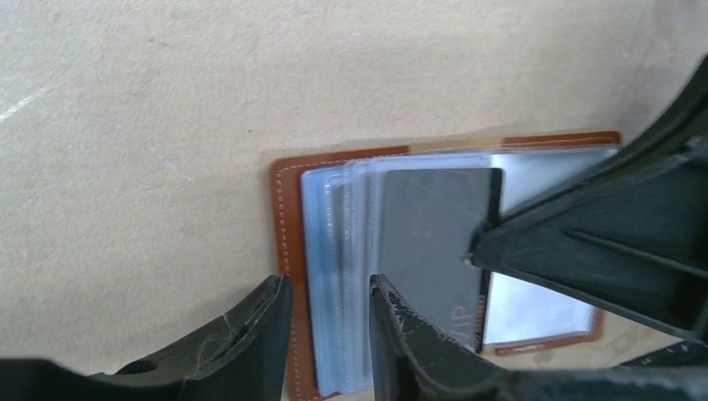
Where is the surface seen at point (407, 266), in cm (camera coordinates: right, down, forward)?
(2.2, 2.7, 17.8)

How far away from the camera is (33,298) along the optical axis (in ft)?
0.455

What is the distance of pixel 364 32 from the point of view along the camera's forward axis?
0.534 ft

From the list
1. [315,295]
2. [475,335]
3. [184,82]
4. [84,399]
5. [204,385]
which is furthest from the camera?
[475,335]

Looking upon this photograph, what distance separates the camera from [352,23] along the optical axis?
0.527 feet

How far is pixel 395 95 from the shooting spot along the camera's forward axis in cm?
17.2

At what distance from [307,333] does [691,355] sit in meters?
0.261

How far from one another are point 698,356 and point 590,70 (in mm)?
208

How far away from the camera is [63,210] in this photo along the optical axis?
137 mm

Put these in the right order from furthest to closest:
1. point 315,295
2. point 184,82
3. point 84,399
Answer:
point 315,295
point 184,82
point 84,399

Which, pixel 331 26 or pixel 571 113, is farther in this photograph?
pixel 571 113

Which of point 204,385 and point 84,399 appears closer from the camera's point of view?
point 84,399

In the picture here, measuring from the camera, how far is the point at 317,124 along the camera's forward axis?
0.534 feet

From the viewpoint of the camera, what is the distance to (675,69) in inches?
8.91

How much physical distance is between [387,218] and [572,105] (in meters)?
0.110

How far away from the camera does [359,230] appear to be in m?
0.167

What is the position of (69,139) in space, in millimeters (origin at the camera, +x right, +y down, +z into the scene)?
(-89, -19, 135)

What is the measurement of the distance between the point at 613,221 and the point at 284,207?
0.122m

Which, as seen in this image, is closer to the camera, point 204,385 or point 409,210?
point 204,385

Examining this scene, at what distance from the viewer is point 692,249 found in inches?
5.98

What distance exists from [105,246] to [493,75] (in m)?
0.165

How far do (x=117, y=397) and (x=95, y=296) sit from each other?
124 millimetres

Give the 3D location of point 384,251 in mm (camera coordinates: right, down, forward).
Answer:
(12, 20, 173)
